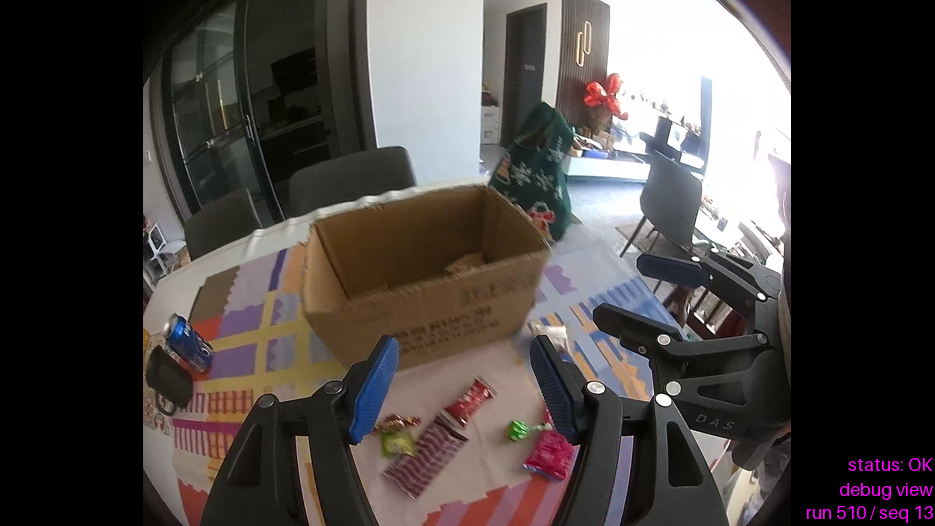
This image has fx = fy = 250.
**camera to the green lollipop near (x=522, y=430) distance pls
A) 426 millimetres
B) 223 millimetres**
B

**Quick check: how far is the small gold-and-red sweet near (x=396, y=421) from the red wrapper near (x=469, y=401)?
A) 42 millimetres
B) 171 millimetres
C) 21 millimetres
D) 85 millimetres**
D

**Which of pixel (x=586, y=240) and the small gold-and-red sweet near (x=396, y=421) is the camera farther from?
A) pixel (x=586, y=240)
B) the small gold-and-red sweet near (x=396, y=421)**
A

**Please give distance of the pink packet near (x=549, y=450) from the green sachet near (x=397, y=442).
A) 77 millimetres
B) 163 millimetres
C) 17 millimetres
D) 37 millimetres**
B

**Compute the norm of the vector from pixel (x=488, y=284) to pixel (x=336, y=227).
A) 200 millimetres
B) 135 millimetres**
A

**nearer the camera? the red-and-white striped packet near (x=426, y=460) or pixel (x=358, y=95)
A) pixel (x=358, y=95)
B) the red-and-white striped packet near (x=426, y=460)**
B

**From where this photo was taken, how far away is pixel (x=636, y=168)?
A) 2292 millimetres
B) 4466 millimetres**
A

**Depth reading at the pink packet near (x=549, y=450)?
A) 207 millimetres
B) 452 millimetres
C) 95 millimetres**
A

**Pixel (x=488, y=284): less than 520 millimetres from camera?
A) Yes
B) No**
A

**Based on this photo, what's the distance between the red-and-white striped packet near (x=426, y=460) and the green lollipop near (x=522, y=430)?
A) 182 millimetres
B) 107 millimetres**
B

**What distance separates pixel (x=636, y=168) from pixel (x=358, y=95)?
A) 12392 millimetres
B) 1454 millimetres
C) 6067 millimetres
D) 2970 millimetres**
D

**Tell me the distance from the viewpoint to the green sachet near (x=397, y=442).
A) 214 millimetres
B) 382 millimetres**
A

